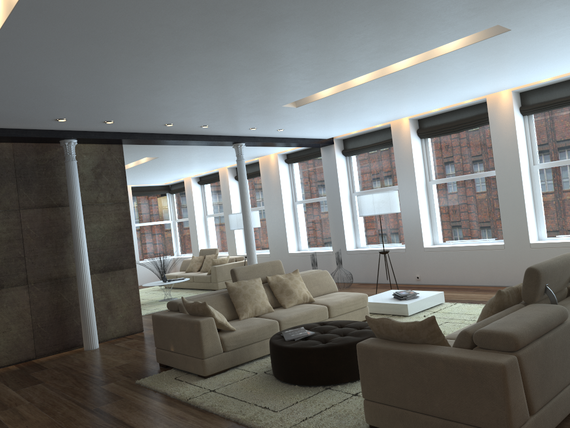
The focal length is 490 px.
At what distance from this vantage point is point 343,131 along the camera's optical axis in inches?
369

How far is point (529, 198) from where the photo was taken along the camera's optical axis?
24.9 feet

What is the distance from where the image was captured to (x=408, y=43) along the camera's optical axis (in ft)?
15.5

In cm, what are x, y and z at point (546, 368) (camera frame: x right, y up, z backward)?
(154, -91, -290)

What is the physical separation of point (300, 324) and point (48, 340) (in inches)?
140

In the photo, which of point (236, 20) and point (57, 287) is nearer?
point (236, 20)

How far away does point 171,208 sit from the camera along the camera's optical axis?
16.0 metres

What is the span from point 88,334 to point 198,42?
451cm

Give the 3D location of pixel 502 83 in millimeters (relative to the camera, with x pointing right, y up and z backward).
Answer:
(3060, 1825, -6931)

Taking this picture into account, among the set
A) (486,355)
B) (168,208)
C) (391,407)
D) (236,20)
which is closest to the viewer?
(486,355)

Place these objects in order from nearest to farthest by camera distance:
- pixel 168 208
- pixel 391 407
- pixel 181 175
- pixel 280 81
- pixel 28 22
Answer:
pixel 391 407 → pixel 28 22 → pixel 280 81 → pixel 181 175 → pixel 168 208

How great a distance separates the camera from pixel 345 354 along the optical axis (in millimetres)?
4175

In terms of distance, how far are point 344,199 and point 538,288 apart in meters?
6.97

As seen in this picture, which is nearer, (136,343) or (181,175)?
(136,343)

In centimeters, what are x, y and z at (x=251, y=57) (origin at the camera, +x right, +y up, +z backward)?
(-31, 146, -461)

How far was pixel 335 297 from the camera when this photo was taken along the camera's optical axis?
632 centimetres

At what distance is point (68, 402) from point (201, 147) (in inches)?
221

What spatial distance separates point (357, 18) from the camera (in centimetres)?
397

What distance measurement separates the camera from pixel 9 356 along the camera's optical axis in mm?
6359

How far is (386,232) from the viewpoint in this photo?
32.3 ft

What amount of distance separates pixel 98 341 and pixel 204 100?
383 centimetres

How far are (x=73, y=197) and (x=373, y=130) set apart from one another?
18.7ft

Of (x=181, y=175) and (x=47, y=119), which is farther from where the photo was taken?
(x=181, y=175)
